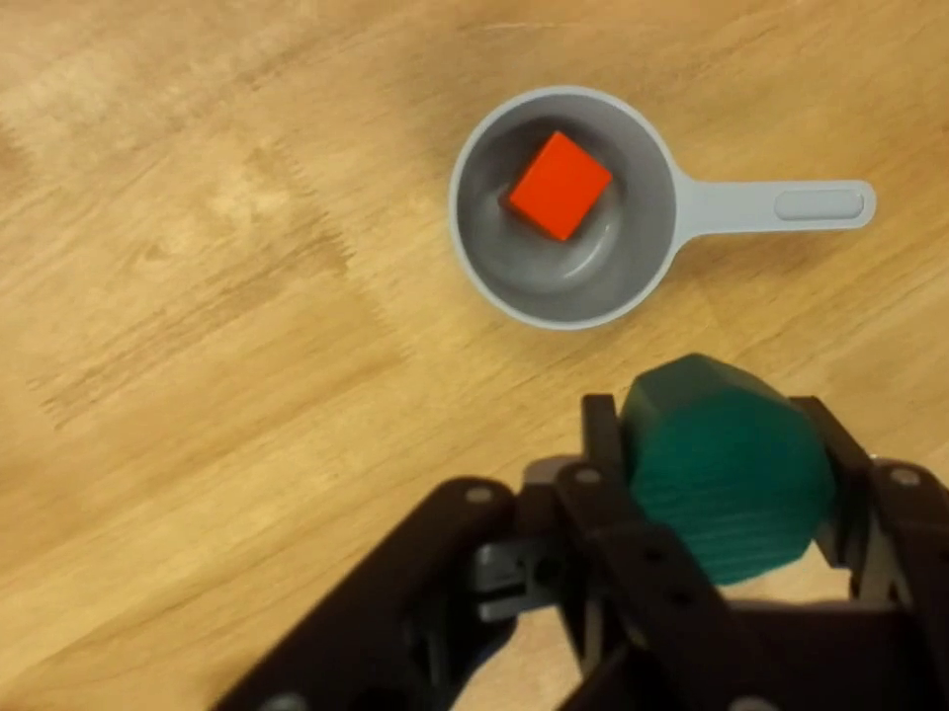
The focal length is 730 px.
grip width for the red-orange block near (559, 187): 29mm
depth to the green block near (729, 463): 134mm
